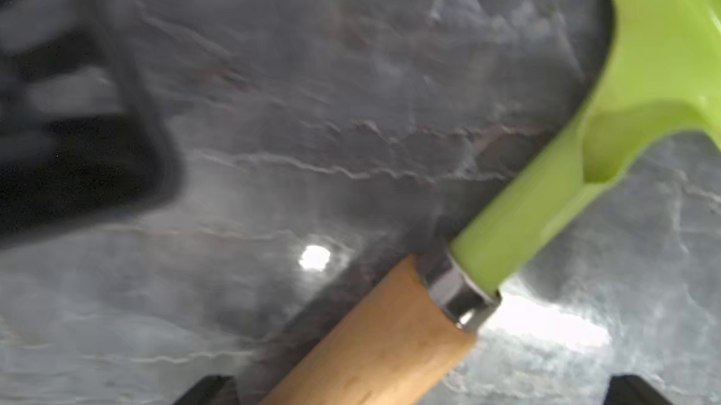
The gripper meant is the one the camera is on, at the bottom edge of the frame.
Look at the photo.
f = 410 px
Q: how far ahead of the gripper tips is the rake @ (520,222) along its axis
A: 0.006 m
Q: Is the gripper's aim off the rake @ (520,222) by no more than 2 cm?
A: no
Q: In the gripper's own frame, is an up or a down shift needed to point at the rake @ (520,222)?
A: up
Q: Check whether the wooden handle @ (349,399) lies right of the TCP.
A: no
